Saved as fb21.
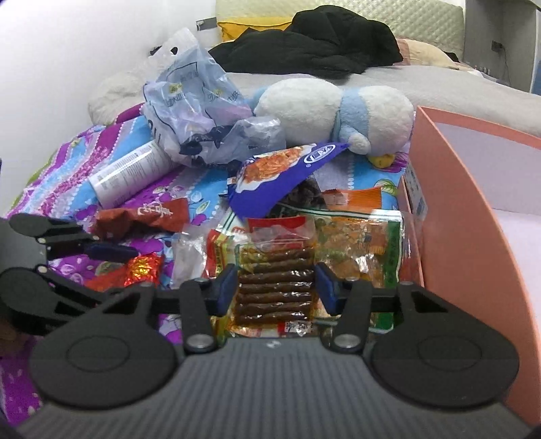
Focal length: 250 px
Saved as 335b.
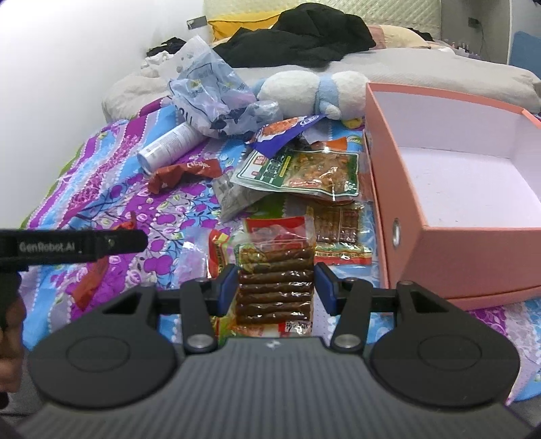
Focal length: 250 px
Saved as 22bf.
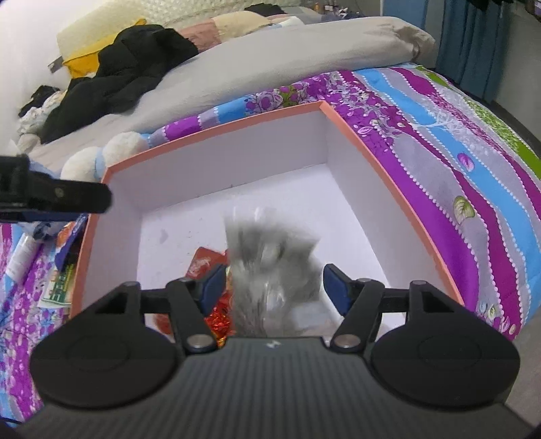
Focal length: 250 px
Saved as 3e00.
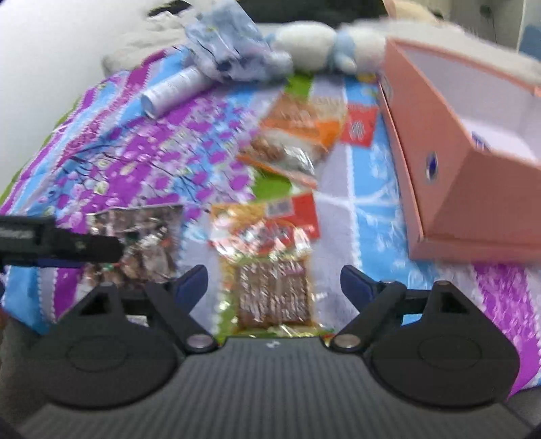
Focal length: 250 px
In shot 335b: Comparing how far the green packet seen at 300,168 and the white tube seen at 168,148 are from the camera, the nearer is the green packet.
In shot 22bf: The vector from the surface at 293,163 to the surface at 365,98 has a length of 27.0 cm.
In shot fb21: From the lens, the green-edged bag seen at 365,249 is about 17.1 cm away.
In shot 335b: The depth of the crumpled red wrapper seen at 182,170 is 37.3 cm.
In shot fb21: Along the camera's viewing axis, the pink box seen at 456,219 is 12.1 cm out.
